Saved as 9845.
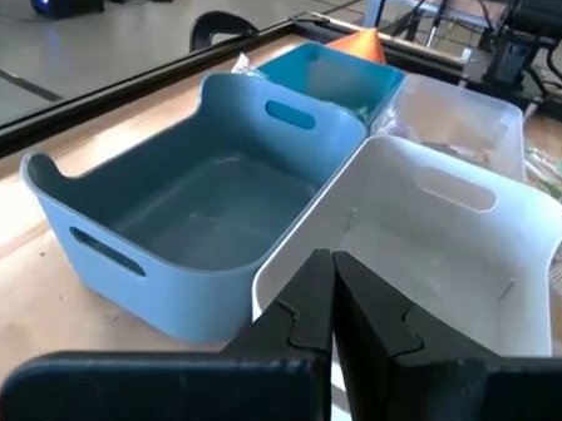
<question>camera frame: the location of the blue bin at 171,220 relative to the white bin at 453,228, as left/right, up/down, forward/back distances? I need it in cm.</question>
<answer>left by 21; up by 1; back by 0</answer>
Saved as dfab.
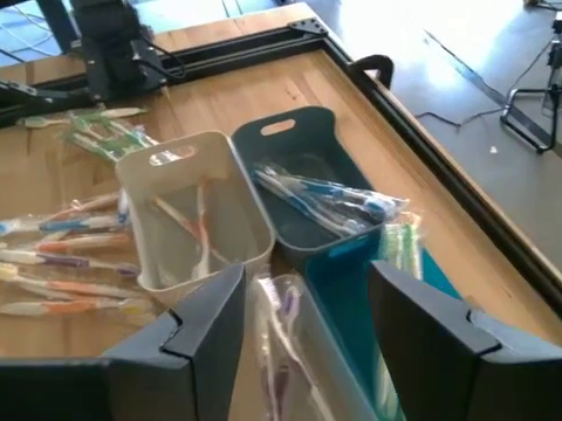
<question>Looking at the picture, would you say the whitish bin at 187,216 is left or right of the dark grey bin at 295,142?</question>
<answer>left</answer>
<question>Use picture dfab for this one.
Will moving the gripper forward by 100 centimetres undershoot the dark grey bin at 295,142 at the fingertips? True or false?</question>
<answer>False.</answer>
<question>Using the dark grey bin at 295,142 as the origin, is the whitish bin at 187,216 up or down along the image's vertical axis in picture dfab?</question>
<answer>down</answer>
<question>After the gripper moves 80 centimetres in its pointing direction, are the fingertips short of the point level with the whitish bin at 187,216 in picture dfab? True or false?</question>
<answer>False.</answer>
